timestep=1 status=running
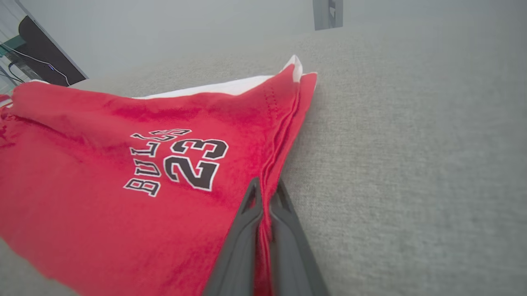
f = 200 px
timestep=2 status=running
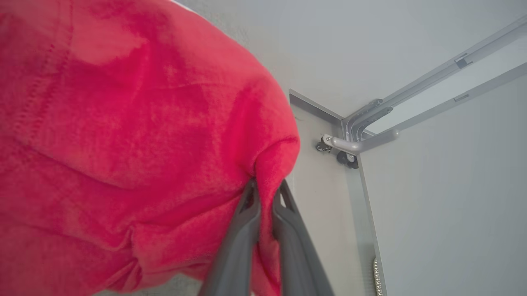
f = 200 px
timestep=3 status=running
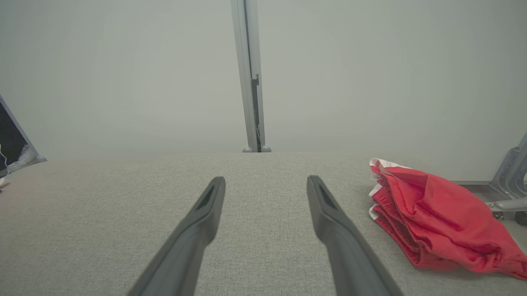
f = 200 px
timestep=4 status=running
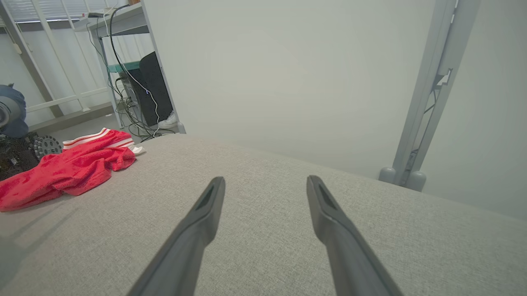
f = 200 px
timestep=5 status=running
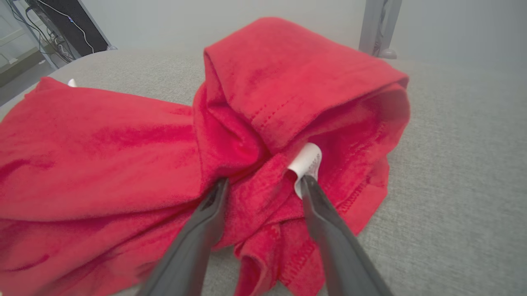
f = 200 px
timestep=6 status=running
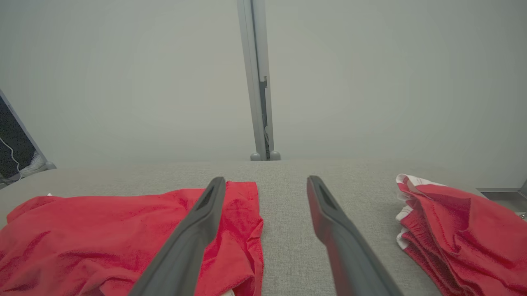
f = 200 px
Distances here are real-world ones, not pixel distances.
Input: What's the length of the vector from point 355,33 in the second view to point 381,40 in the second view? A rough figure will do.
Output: 9 cm.
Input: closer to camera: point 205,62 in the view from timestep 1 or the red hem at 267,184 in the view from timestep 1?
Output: The red hem at 267,184 in the view from timestep 1.
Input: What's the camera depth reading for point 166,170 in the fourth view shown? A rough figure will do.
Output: 40 cm.
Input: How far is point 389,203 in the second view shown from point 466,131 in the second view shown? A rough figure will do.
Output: 29 cm.
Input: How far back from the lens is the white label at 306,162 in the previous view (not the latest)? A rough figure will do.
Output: 10 cm.
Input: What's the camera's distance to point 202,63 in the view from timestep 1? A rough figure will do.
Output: 28 cm.
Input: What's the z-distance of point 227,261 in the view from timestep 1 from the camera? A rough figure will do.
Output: 6 cm.
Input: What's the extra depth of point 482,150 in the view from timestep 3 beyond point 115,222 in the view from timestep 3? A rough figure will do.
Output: 44 cm.
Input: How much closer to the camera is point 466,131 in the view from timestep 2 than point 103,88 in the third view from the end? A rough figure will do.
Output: 178 cm.
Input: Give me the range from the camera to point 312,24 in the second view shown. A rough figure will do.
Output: 54 cm.
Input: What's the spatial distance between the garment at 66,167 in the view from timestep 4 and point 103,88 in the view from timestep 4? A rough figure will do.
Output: 261 cm.
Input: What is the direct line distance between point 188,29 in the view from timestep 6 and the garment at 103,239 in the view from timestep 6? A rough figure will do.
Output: 60 cm.
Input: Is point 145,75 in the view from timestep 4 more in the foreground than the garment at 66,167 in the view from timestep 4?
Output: No.
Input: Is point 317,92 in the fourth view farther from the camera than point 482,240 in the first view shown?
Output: Yes.
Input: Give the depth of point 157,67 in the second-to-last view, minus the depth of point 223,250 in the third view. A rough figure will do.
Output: 6 cm.
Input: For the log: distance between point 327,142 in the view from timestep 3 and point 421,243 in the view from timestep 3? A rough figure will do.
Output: 60 cm.
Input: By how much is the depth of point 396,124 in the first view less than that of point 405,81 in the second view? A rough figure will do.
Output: 59 cm.
